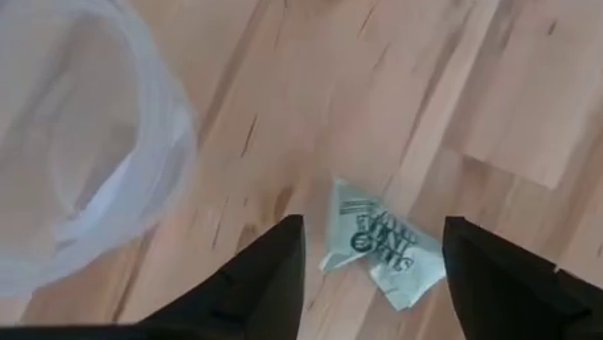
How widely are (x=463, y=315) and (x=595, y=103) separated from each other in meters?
0.11

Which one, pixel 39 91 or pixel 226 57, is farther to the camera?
pixel 39 91

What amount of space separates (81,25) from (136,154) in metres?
0.12

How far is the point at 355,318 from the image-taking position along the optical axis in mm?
158

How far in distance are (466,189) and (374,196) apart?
1.33 inches

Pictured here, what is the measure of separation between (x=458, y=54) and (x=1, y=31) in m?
0.17

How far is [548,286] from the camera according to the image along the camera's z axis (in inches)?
2.54

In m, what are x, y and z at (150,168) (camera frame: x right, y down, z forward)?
(-0.048, -0.001, 0.140)

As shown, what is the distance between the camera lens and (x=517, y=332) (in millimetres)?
68

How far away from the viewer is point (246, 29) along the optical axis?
185mm

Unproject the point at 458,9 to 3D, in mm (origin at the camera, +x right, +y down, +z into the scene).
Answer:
(62, -63, 162)

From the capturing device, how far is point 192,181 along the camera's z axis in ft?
0.60

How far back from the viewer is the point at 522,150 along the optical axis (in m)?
0.15

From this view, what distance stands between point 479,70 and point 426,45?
23 mm

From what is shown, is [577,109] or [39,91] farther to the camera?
[39,91]

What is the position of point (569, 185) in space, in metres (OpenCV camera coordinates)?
(0.096, 0.006, 0.144)

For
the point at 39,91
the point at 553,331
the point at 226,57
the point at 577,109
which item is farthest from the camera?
the point at 39,91

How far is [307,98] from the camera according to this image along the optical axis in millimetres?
174

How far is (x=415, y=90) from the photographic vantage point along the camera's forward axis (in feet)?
0.53

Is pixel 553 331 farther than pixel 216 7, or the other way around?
pixel 216 7

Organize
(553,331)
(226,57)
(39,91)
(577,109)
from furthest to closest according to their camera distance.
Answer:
1. (39,91)
2. (226,57)
3. (577,109)
4. (553,331)

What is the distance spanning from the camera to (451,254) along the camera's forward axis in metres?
0.09

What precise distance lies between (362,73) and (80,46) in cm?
13.5
